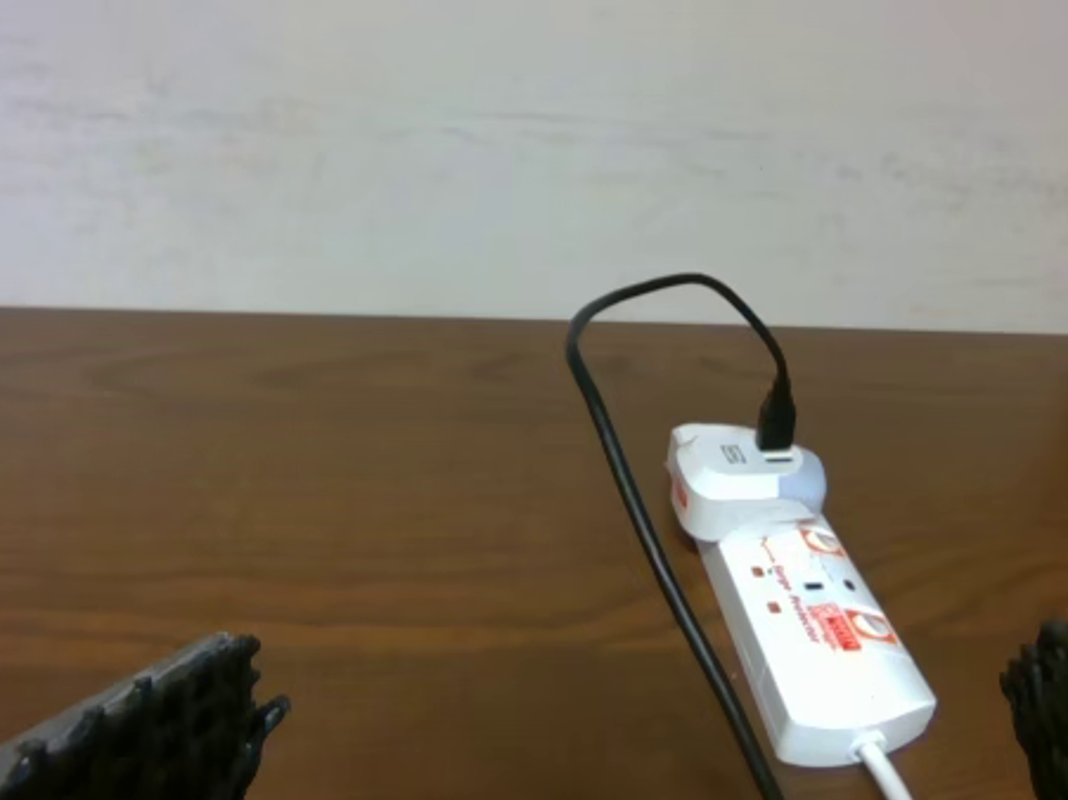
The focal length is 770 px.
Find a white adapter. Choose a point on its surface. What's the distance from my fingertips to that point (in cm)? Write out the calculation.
Where the fingertips would meet: at (616, 704), depth ≈ 9.5 cm
White adapter: at (844, 694), depth ≈ 28.1 cm
Forward = object depth - fingertip depth = 28.1 - 9.5 = 18.6 cm
Right of the fingertips ≈ 8.3 cm
Down from the fingertips ≈ 6.5 cm
Distance = sqrt(forward^2 + right^2 + down^2) = sqrt(18.6^2 + 8.3^2 + 6.5^2) = 21.4 cm
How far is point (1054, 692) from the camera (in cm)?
8.8
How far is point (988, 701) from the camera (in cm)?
31.6
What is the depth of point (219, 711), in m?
0.085
